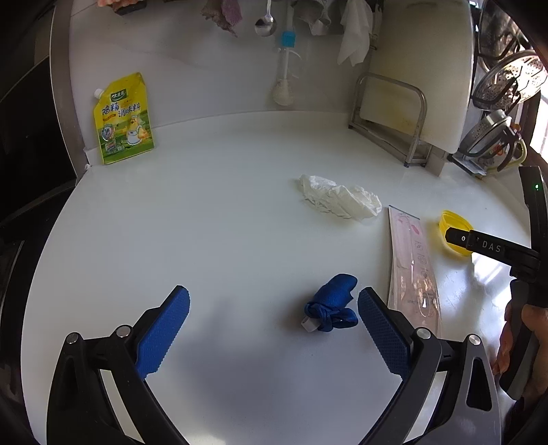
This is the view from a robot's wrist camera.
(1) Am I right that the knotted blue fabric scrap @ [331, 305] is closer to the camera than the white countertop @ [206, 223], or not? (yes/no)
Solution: Yes.
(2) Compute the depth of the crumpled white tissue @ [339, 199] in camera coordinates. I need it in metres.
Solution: Close to 0.227 m.
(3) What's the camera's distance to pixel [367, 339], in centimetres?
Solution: Estimated at 13.6 cm.
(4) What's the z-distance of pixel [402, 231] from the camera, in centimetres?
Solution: That's 22.3 cm.
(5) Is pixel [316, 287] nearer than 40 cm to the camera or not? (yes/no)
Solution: Yes.
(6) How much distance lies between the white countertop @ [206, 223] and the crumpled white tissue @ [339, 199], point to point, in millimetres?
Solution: Close to 150 mm.
